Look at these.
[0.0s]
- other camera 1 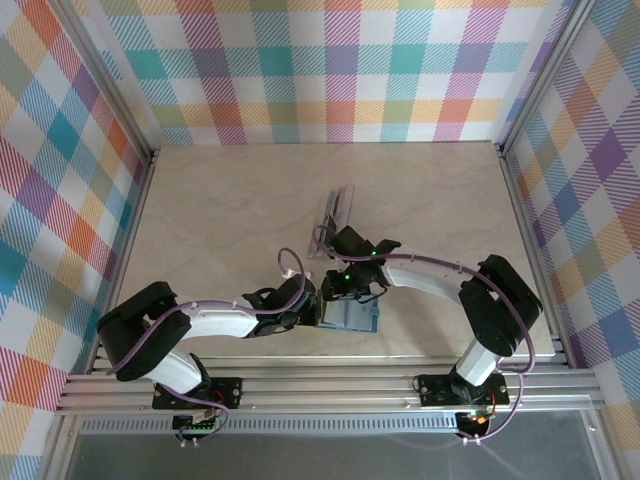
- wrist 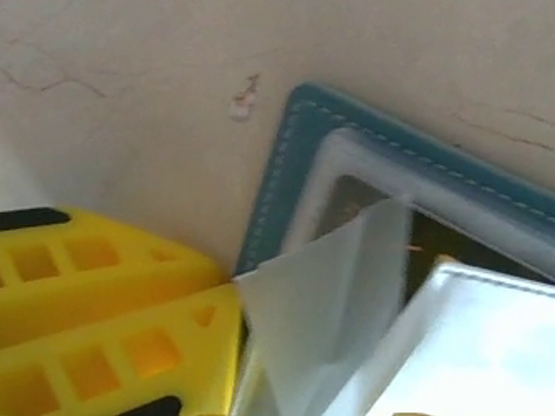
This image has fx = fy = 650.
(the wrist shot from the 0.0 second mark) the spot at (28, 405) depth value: 109 millimetres
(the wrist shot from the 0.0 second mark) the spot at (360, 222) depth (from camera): 109 millimetres
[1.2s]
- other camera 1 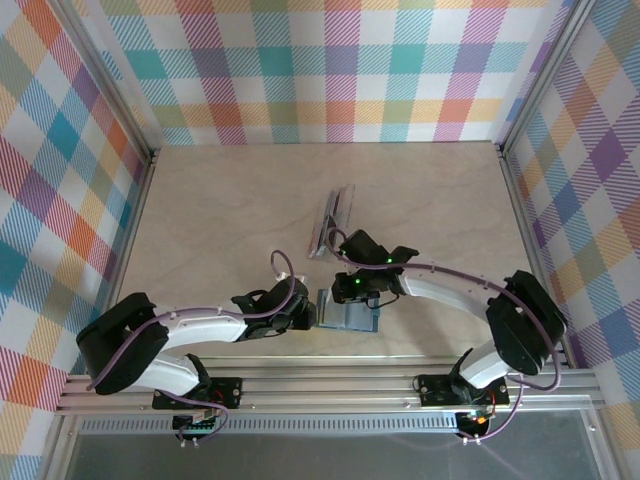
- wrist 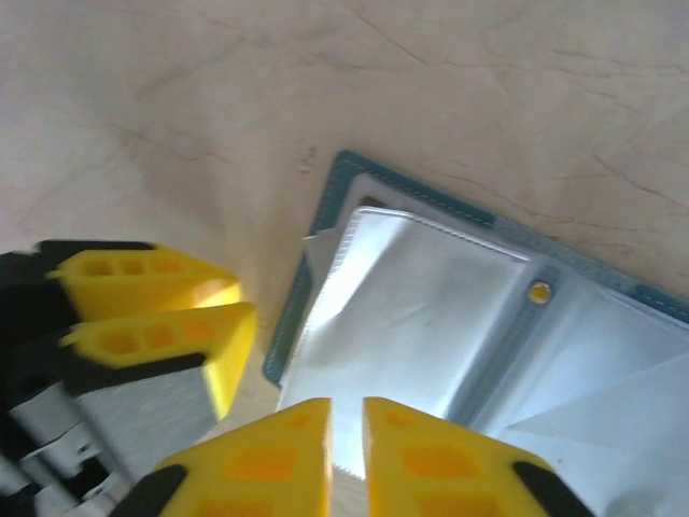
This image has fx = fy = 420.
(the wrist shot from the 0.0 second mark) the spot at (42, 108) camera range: 163 millimetres
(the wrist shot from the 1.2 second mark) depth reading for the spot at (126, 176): 205 millimetres
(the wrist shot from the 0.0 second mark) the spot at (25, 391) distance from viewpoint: 109 millimetres
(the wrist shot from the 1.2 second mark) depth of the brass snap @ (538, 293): 123 millimetres
